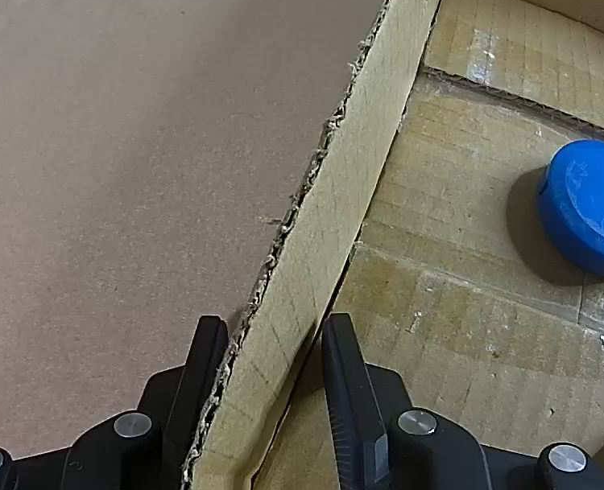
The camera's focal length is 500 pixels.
For this image, determine the depth of pixel 229,183. (in meters)
Roughly 0.162 m
Looking at this photo, what's the depth of pixel 152,51? (in meters)
Roughly 0.191 m
how much behind pixel 246,376 is pixel 415,393
(in meters)
Roughly 0.048 m
What is the distance between pixel 229,183 and pixel 312,352, measured point to point? (in meters)
Roughly 0.064 m
Which lies at a shorter distance from the camera: pixel 433,437 or pixel 138,315?
Pixel 433,437
